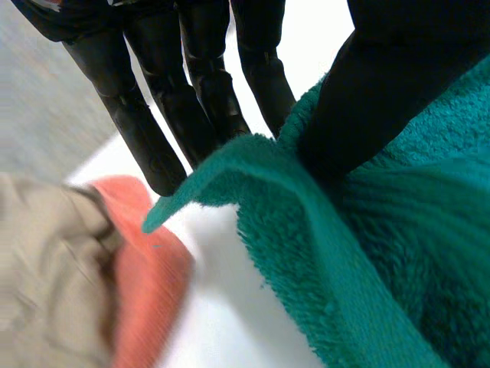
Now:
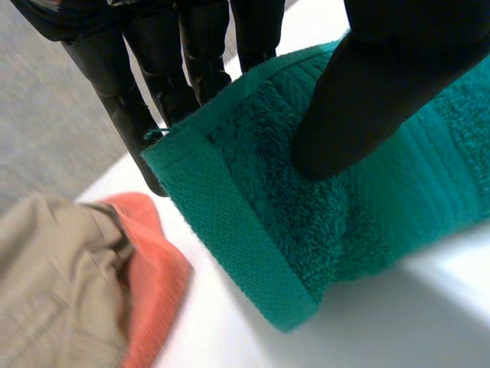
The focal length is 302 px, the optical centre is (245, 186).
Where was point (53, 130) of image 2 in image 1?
[30, 110]
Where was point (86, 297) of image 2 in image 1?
[60, 296]
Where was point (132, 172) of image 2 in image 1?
[120, 155]
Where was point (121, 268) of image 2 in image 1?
[105, 260]
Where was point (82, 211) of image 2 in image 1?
[59, 195]
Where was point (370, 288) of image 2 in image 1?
hidden
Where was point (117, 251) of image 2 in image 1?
[101, 240]
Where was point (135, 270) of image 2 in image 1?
[123, 262]
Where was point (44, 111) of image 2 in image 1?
[20, 88]
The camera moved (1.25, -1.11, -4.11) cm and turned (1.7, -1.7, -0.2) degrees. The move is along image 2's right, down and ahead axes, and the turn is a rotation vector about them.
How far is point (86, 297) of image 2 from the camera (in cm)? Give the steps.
In image 1: (60, 296)
Lens distortion: small
Without the rotation = (60, 296) rotated by (-1.7, 1.7, 0.2) degrees = (70, 304)
Disparity in x = 70 - 86 = -16 px
Pixels from centre = 70 - 245 = -175 px
Depth = (focal length * move right - pixels from centre * move ahead) / disparity = (302 * 1.25 - (-175) * (-4.11)) / (-16) = (377.5 - 719.25) / (-16) = -341.75 / (-16) = 21.4 cm
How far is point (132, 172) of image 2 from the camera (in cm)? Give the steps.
In image 1: (120, 155)
Lens distortion: small
Without the rotation = (120, 155) rotated by (-1.7, 1.7, 0.2) degrees = (131, 164)
Disparity in y = 164 - 172 = -8 px, too small to triangulate
Depth by eye ≈ 49.2 cm
